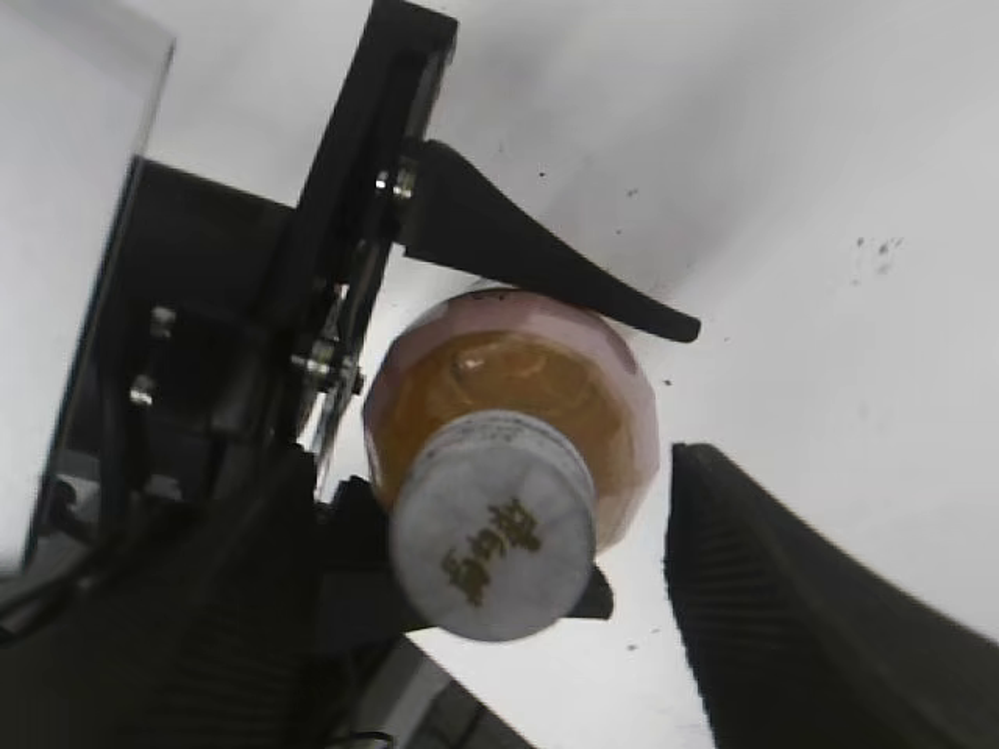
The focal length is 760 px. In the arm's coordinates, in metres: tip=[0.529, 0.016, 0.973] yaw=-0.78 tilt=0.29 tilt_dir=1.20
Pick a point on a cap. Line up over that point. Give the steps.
Cap: pixel (490, 545)
Where the gripper would land: (495, 505)
Error right in the image ≈ 0.001 m
Error up in the image ≈ 0.001 m
Image right, in the arm's axes = (cos(yaw), sin(yaw)) = (cos(-0.78), sin(-0.78)) = (0.711, -0.703)
Image up, in the arm's axes = (-sin(yaw), cos(yaw)) = (0.703, 0.711)
Move = error right × image right + error up × image up = 0.001 × (0.711, -0.703) + 0.001 × (0.703, 0.711) = (0.001, 0.000) m
Goal = tip + move = (0.529, 0.016) + (0.001, 0.000) = (0.530, 0.016) m
Length of the move = √(0.001² + 0.000²) = 0.001 m
Lined up to begin with (within 0.02 m)? 0.001 < 0.02, so yes
